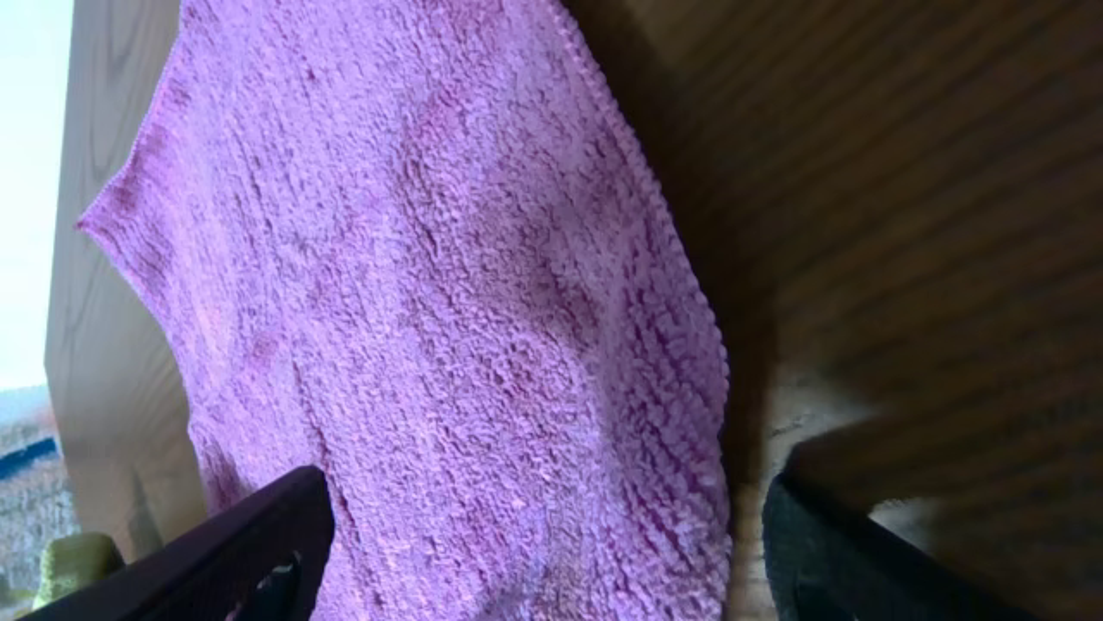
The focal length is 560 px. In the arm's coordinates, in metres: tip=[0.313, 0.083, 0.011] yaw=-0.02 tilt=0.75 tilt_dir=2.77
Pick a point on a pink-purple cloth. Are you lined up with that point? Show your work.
Pink-purple cloth: pixel (376, 221)
Where the gripper would land if lowered straight down: (597, 481)
Offset right in the image ≈ -0.091 m
Offset up in the image ≈ 0.045 m
Image right, in the arm's axes = (cos(yaw), sin(yaw)) = (cos(-0.02), sin(-0.02)) = (1.000, -0.020)
Image up, in the arm's axes = (-sin(yaw), cos(yaw)) = (0.020, 1.000)
Move = offset right × image right + offset up × image up = -0.091 × (1.000, -0.020) + 0.045 × (0.020, 1.000) = (-0.090, 0.047) m
Target = tip + move = (0.313, 0.083) + (-0.090, 0.047) = (0.223, 0.130) m
Distance to move = √((-0.090)² + 0.047²) = 0.102 m
Lined up (within 0.02 m)? 0.102 ≥ 0.02, so no
